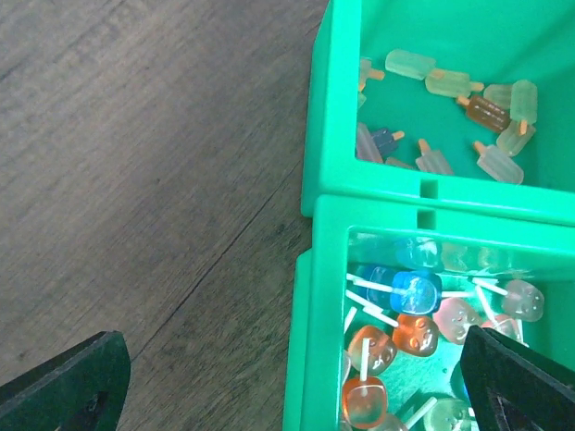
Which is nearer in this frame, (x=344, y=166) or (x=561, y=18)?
(x=344, y=166)

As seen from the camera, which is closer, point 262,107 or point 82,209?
point 82,209

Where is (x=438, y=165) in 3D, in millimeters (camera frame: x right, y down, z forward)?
(84, -28, 200)

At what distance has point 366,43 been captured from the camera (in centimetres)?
19.7

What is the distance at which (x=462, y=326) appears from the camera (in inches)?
7.06

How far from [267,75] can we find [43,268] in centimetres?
14.6

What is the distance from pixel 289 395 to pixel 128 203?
0.377 feet

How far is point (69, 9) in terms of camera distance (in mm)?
189

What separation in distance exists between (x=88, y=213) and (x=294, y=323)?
108mm

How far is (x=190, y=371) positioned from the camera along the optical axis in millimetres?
163

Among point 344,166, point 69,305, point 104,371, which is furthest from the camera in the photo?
point 69,305

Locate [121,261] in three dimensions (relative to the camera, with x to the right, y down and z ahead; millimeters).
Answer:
(-77, 21, 168)

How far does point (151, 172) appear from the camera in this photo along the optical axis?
0.179m

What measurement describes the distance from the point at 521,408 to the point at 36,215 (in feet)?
0.629

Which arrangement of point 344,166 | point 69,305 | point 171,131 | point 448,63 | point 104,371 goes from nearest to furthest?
1. point 104,371
2. point 344,166
3. point 69,305
4. point 171,131
5. point 448,63

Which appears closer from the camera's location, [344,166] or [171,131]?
[344,166]

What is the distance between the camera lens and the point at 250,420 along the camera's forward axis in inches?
6.44

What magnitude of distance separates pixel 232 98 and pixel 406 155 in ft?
0.329

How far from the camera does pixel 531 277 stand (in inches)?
7.09

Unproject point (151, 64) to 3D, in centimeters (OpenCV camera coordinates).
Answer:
(-7.1, -7.9, 19.0)

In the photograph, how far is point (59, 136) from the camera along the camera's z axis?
0.574 ft

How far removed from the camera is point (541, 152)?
0.691ft

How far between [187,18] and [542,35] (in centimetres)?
18.7
